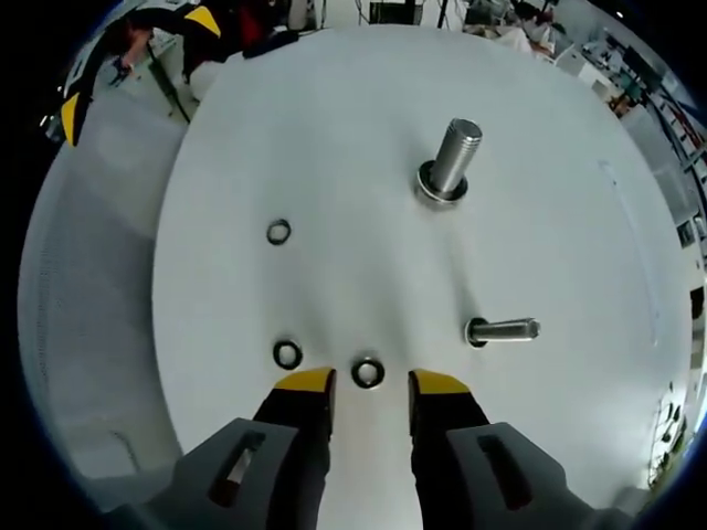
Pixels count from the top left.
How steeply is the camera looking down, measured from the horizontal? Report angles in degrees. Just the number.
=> 73
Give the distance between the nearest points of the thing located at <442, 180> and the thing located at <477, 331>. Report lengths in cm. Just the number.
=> 7.1
